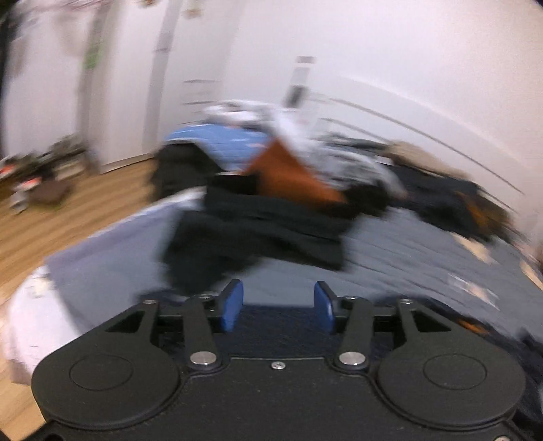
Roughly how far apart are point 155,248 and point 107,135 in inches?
55.36

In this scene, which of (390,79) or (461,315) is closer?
(461,315)

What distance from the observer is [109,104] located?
1216 millimetres

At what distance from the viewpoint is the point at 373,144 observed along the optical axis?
156.4 cm

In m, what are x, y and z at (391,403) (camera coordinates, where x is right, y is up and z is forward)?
(0.025, -0.040, 0.041)

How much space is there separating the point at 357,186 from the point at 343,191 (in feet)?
0.272

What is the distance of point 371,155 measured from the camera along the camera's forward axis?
1527 millimetres

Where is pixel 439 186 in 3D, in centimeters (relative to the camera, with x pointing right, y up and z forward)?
(71.1, 16.4, 94.3)

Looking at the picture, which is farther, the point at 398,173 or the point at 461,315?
the point at 398,173

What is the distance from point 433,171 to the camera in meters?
1.258

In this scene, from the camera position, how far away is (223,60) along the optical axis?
1944 mm

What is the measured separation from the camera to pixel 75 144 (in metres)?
1.294

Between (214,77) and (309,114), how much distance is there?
0.960 metres

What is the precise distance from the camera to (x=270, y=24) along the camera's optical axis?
1.664 metres

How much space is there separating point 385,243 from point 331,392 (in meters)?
0.664

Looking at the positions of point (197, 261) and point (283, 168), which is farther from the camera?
point (283, 168)

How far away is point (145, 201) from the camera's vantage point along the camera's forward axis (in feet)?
4.260

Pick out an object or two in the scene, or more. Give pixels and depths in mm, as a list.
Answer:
- wood floor (68, 210): 1027 mm
